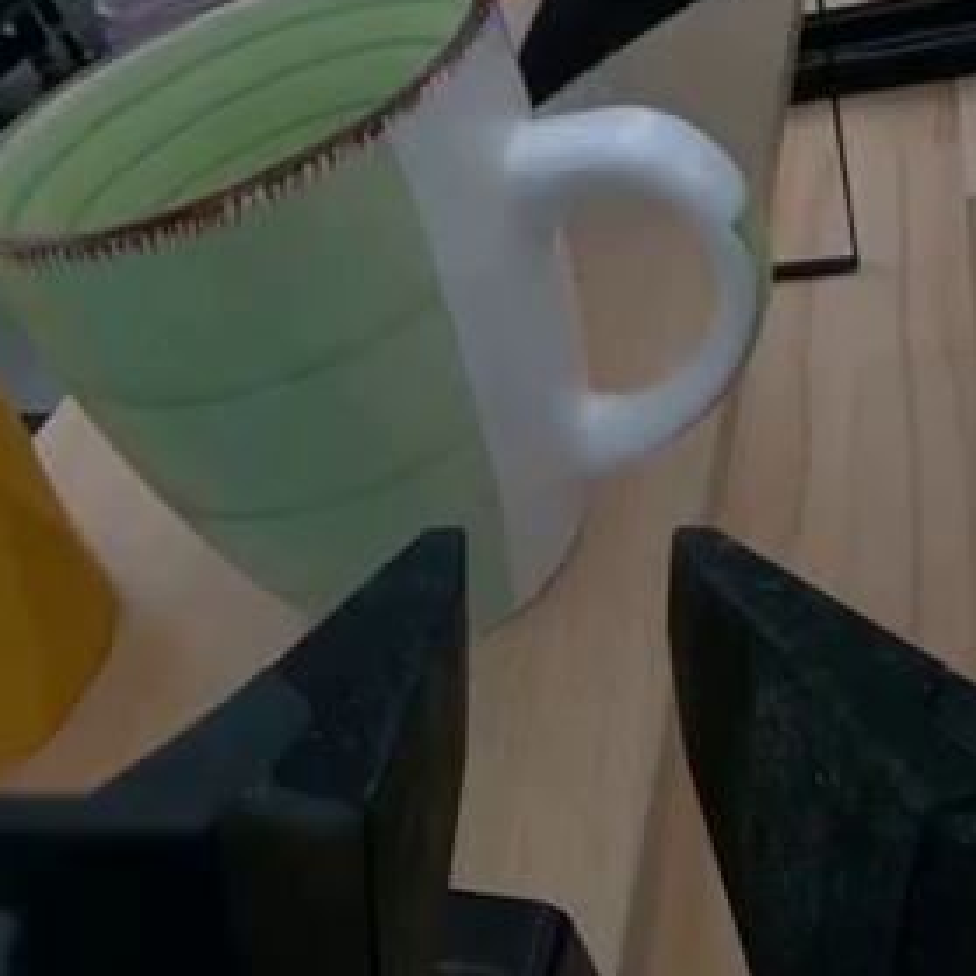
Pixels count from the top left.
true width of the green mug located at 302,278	10.8 cm
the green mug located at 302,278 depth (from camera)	14.6 cm
